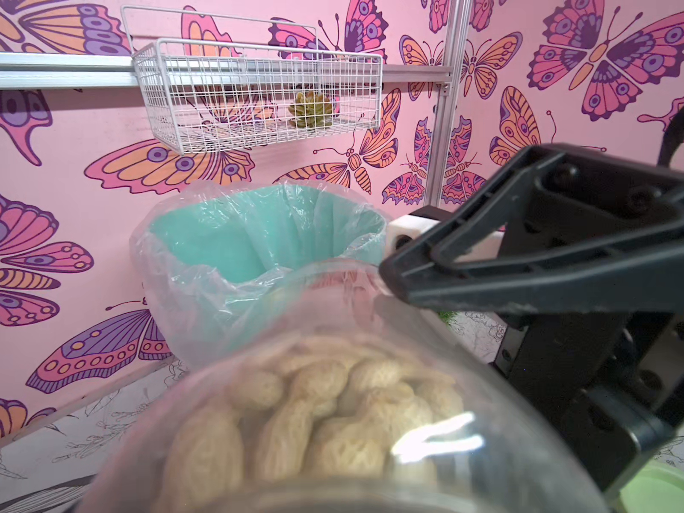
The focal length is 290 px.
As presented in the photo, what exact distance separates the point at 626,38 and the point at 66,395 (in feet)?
3.36

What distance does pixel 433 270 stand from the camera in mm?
65

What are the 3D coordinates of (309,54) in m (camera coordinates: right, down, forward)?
(-0.056, -0.322, 0.485)

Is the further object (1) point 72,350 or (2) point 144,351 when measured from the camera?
(2) point 144,351

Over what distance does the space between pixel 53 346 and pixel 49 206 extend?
18.8cm

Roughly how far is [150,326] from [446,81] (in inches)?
31.18

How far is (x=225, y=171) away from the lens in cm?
47.1

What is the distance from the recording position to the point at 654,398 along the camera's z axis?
0.09 meters

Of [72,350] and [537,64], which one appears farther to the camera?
[537,64]

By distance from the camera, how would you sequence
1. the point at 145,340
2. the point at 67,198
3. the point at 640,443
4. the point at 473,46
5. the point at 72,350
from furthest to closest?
the point at 473,46
the point at 145,340
the point at 72,350
the point at 67,198
the point at 640,443

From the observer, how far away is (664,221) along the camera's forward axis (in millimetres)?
62

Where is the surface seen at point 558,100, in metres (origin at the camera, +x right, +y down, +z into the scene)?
(0.429, -0.289, 0.565)

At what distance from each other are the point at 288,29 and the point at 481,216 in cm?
52.1

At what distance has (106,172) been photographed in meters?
0.37

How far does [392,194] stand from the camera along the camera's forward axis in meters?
0.76

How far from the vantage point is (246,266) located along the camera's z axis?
395 mm

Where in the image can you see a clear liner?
[210, 284]

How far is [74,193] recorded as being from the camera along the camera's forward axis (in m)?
0.36
